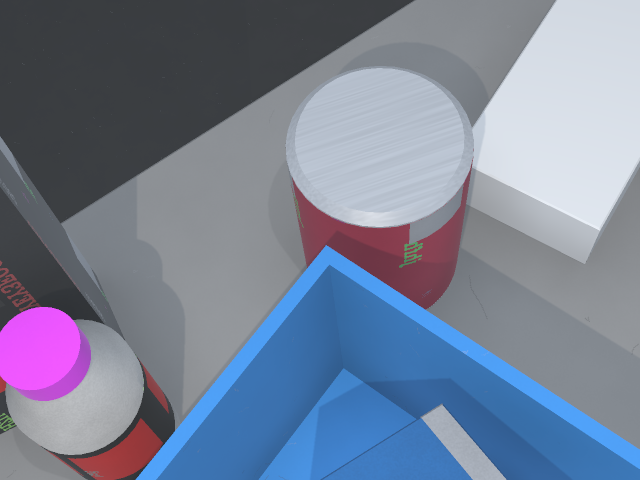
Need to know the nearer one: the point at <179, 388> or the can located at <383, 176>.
the can located at <383, 176>
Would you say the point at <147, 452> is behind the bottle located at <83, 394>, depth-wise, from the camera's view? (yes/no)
yes
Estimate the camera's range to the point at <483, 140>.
0.448 meters
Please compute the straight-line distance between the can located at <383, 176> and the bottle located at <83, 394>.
0.136 meters
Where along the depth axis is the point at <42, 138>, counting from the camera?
1.338 meters
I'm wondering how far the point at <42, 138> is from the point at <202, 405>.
1.101 meters
